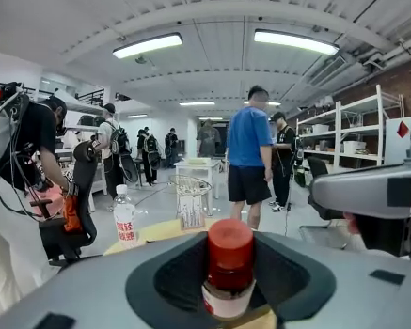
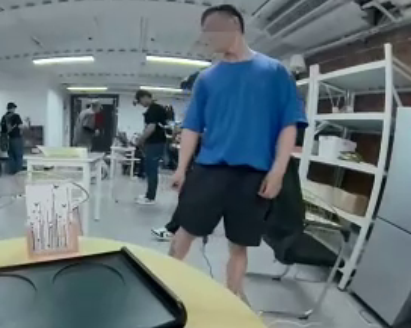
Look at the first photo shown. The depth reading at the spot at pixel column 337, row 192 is 0.08 m.
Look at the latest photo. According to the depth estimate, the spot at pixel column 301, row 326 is 1.35 m from the camera.
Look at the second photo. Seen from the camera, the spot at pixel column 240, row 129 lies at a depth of 1.15 m.
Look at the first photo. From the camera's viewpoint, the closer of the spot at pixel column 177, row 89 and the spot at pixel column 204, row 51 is the spot at pixel column 204, row 51.
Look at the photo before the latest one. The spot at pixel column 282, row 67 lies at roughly 2.56 m from the camera.
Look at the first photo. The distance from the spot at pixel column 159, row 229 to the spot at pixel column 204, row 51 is 3.07 m.
